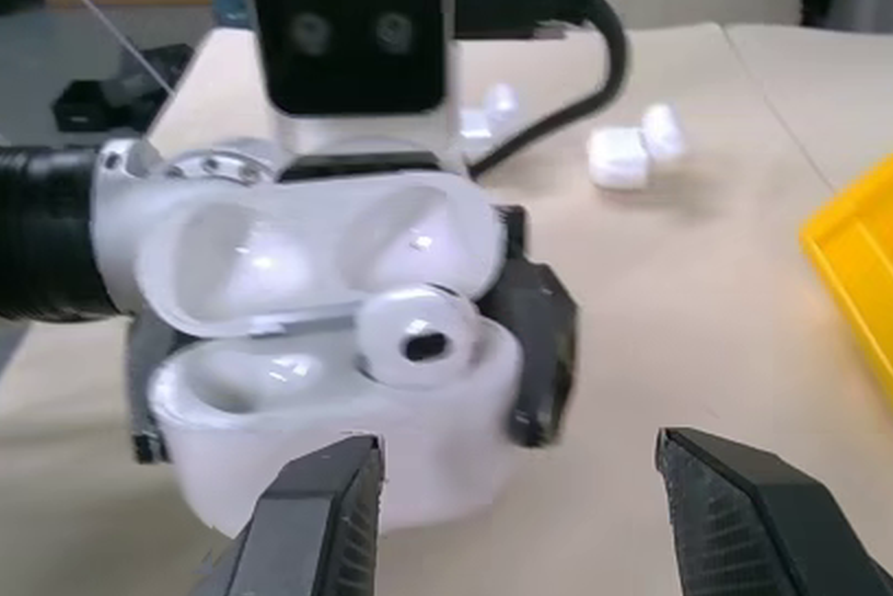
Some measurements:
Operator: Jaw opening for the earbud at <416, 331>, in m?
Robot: 0.020 metres.
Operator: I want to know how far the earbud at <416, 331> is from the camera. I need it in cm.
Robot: 14.3 centimetres.
